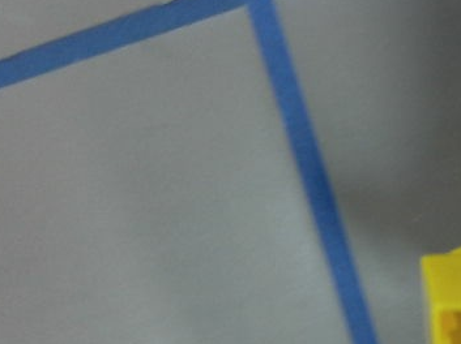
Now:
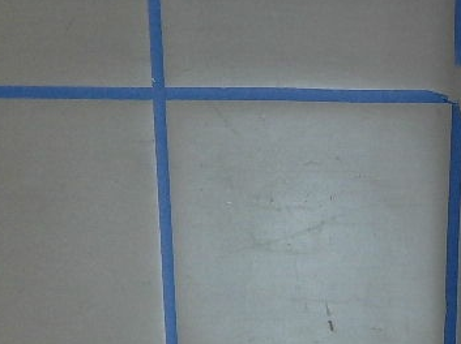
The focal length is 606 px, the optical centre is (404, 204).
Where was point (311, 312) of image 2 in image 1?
out of view
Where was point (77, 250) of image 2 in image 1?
out of view
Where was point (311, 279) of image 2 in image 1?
out of view
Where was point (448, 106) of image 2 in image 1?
out of view
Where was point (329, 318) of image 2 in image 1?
out of view
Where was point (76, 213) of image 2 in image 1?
out of view
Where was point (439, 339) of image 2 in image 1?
out of view
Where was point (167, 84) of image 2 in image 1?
out of view
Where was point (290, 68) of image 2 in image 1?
out of view
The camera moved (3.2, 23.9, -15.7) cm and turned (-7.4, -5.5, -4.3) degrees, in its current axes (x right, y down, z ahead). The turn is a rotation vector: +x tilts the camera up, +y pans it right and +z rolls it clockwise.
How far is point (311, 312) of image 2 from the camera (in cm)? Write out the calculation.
In image 1: out of view, so can't triangulate
Depth ≈ 51.6 cm
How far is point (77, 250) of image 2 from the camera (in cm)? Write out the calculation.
In image 1: out of view, so can't triangulate
Depth ≈ 51.2 cm
